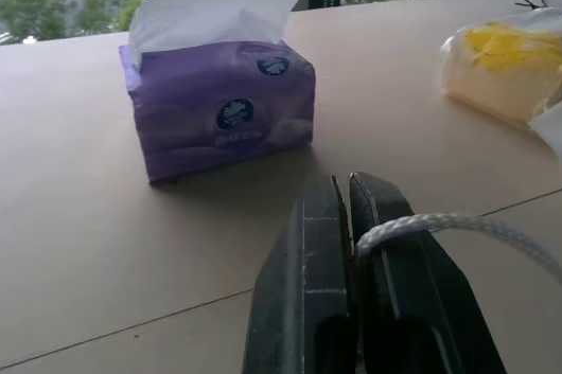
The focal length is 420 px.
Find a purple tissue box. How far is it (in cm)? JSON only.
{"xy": [218, 101], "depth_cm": 25.8}
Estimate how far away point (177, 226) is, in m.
0.234
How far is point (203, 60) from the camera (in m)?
0.262
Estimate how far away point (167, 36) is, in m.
0.271
